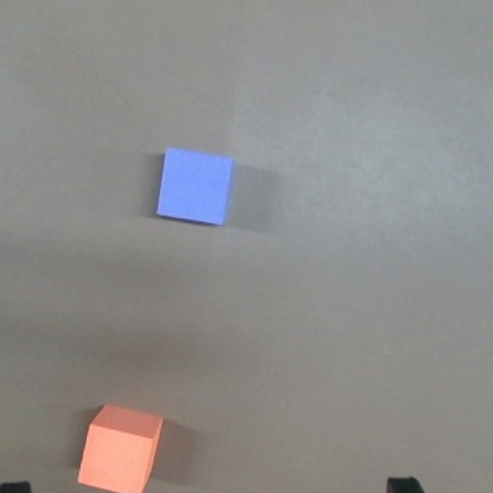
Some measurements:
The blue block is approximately 2.3 inches in width.
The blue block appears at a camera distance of 21.0 inches.
